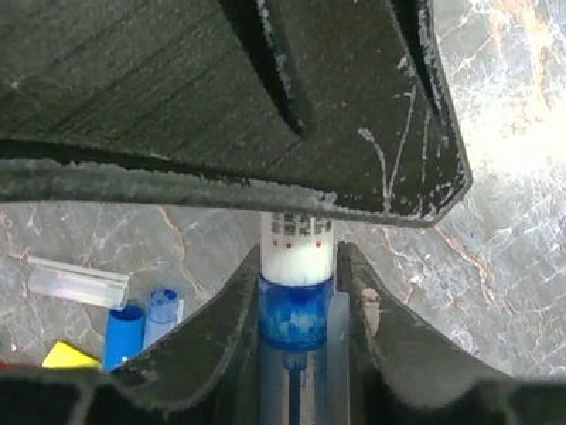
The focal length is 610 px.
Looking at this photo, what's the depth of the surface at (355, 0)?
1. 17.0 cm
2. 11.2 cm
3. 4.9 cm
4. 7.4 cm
4
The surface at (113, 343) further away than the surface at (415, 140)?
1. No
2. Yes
2
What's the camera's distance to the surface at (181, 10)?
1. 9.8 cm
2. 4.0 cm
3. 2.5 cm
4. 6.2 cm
4
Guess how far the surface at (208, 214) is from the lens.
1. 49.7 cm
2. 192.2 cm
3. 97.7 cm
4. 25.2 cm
4
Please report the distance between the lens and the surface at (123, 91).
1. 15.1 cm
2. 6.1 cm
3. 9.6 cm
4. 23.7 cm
2
